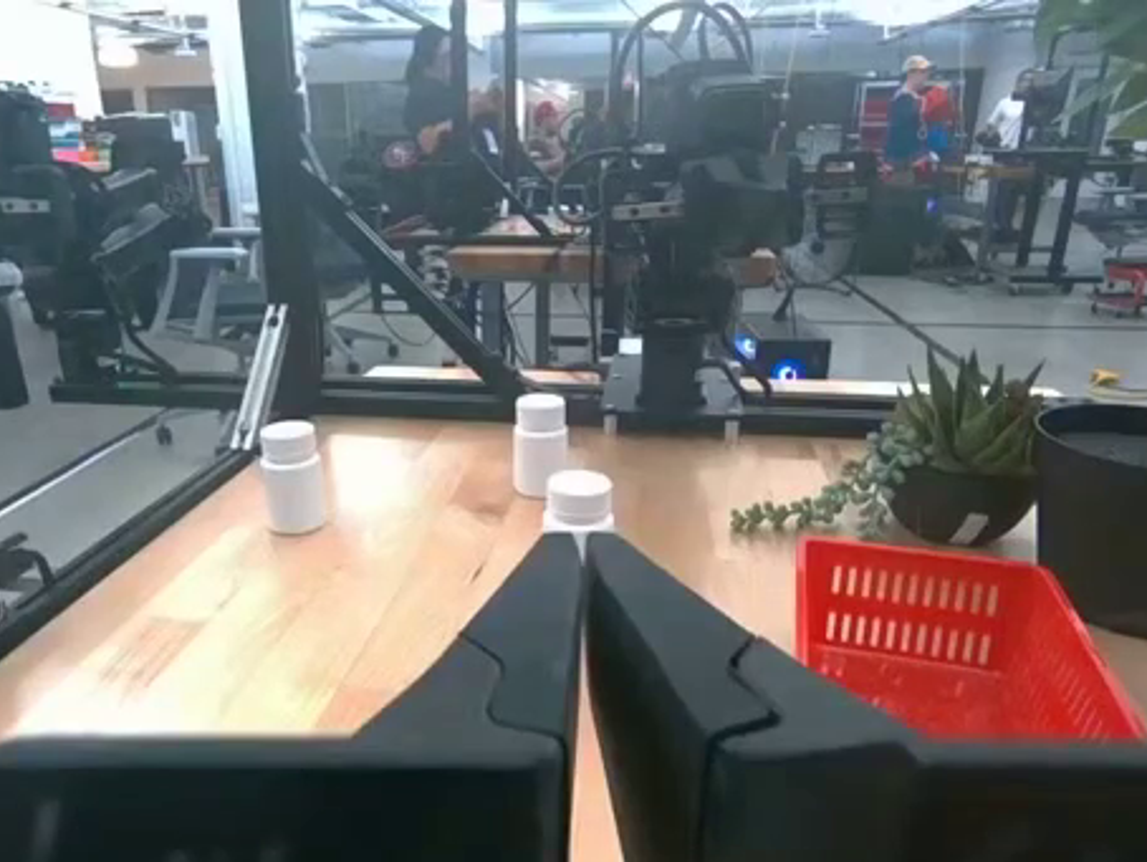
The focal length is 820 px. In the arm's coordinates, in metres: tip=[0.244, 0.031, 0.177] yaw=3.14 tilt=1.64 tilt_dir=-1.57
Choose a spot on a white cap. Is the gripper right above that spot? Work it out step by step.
White cap: at (579, 489)
Spot straight below the gripper: below the picture
Error right in the picture ≈ 0.031 m
Error up in the picture ≈ 0.325 m
Picture right, in the arm's axes = (cos(yaw), sin(yaw)) = (cos(3.14), sin(3.14)) = (-1.000, 0.002)
Picture up, in the arm's axes = (-sin(yaw), cos(yaw)) = (-0.002, -1.000)
Move = error right * picture right + error up * picture up = 0.031 * (-1.000, 0.002) + 0.325 * (-0.002, -1.000) = (-0.032, -0.325) m
New position = tip + move = (0.244, 0.031) + (-0.032, -0.325) = (0.212, -0.294) m
Distance to move = sqrt((-0.032)^2 + (-0.325)^2) = 0.327 m
Lined up (within 0.02 m)? 0.327 >= 0.02, so no
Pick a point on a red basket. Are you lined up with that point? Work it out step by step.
Red basket: at (943, 633)
Spot straight below the gripper: below the picture
Error right in the picture ≈ 0.205 m
Error up in the picture ≈ 0.257 m
Picture right, in the arm's axes = (cos(yaw), sin(yaw)) = (cos(3.14), sin(3.14)) = (-1.000, 0.002)
Picture up, in the arm's axes = (-sin(yaw), cos(yaw)) = (-0.002, -1.000)
Move = error right * picture right + error up * picture up = 0.205 * (-1.000, 0.002) + 0.257 * (-0.002, -1.000) = (-0.206, -0.257) m
New position = tip + move = (0.244, 0.031) + (-0.206, -0.257) = (0.038, -0.226) m
Distance to move = sqrt((-0.206)^2 + (-0.257)^2) = 0.329 m
Lined up (within 0.02 m)? 0.329 >= 0.02, so no
